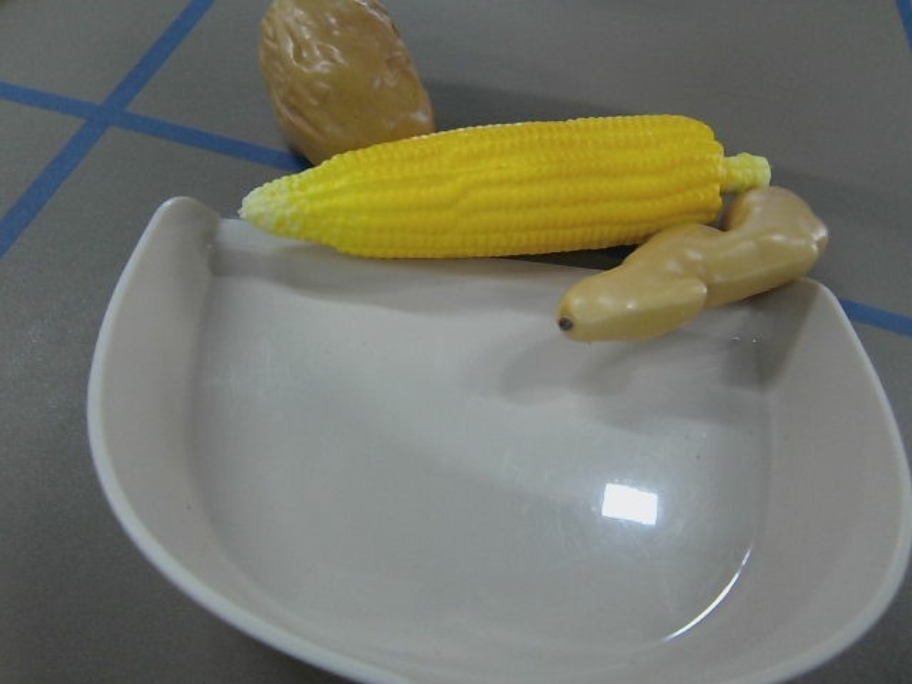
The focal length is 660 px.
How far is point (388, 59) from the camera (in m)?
0.259
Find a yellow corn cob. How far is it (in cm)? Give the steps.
Location: (577, 184)
Edges: (241, 208), (768, 170)
Span in the image = sqrt((768 - 241)**2 + (208 - 170)**2) = 528 px
Physical span ~ 20.7 cm
Depth = focal length * physical span / span in the image = 660 * 20.7 / 528 = 25.9 cm
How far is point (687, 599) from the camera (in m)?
0.199
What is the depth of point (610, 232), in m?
0.247
